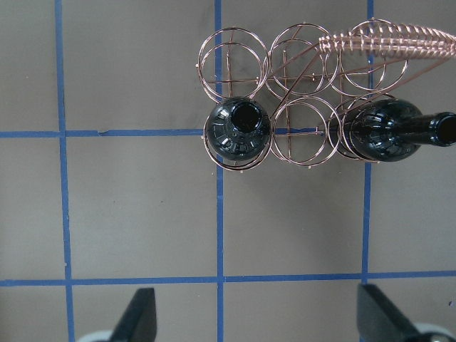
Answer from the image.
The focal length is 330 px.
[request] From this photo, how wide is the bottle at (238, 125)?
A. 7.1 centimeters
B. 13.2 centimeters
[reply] A
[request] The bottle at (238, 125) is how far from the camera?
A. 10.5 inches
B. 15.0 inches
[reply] A
